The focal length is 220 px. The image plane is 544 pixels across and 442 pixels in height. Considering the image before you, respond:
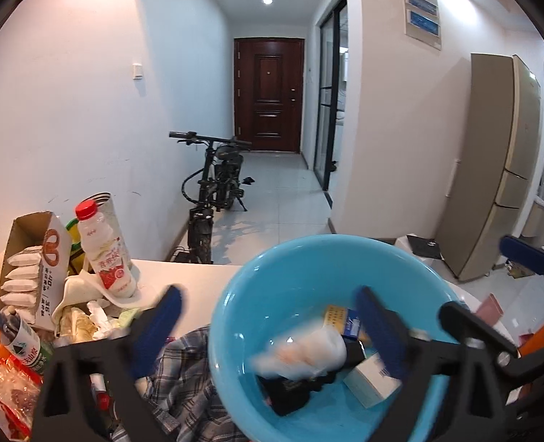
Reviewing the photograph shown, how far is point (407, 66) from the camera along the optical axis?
0.952 meters

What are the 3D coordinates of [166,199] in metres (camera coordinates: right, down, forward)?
(-0.728, -0.148, 1.397)

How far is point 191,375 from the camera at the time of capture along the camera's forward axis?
0.214 meters

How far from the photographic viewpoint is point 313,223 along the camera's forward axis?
1939mm

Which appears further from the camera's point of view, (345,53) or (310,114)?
(310,114)

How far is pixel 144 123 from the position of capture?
1.011m

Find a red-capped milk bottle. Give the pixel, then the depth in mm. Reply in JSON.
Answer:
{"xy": [105, 251], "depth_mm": 273}

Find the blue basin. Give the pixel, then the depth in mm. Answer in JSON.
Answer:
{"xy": [305, 244], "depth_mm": 301}

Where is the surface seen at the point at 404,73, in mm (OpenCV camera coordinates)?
(846, -937, 982)

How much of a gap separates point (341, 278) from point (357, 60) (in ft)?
4.498

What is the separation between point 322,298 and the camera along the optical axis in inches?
12.77

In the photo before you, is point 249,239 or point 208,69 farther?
point 208,69

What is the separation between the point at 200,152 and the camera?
2.048 metres

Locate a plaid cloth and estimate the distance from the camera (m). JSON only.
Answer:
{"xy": [182, 374], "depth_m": 0.212}

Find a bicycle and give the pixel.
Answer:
(215, 186)

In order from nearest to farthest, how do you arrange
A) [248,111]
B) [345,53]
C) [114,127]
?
[114,127], [345,53], [248,111]

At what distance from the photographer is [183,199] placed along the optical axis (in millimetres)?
1719

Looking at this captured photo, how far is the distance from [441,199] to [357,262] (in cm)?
169.7

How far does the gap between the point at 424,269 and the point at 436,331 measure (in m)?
0.091

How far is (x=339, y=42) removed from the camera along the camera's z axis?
5.256 feet

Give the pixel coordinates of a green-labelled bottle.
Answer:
(20, 341)

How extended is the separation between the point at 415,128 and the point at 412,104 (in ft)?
0.556
